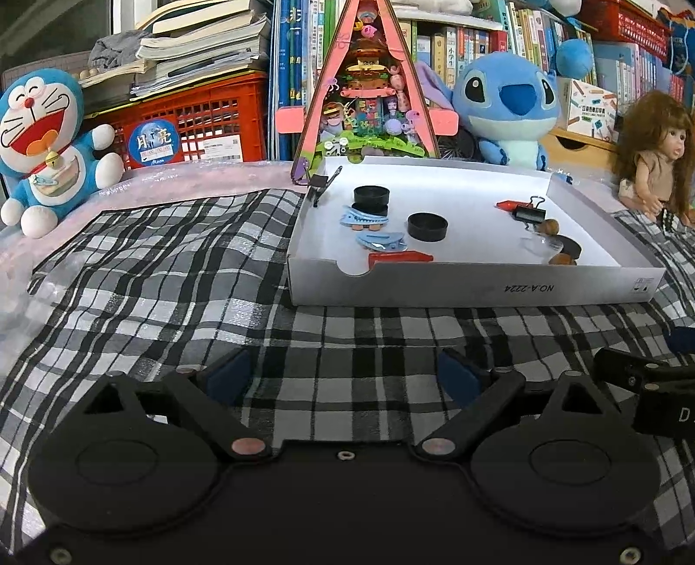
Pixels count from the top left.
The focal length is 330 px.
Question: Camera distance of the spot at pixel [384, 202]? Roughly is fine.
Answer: ~0.29 m.

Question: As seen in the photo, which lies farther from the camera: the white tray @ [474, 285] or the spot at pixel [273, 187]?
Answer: The spot at pixel [273, 187].

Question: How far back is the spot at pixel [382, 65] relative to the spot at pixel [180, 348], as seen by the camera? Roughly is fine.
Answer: ~0.15 m.

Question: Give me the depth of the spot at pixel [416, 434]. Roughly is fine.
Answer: ~0.12 m.

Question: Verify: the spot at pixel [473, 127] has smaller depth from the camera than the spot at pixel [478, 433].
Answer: No.

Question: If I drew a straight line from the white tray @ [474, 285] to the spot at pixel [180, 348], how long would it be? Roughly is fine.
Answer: ~0.17 m.

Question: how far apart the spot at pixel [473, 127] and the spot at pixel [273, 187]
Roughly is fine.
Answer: ~0.26 m.

